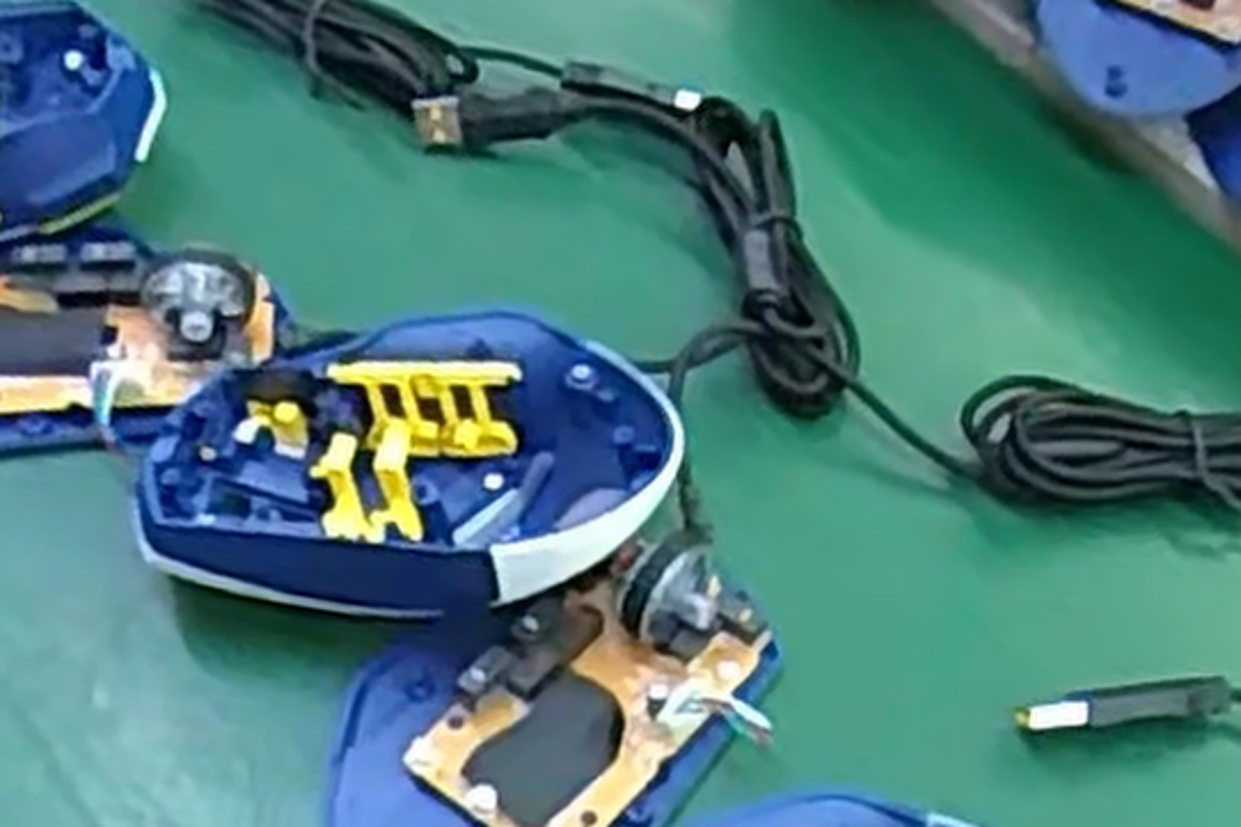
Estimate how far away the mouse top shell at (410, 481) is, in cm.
41.5
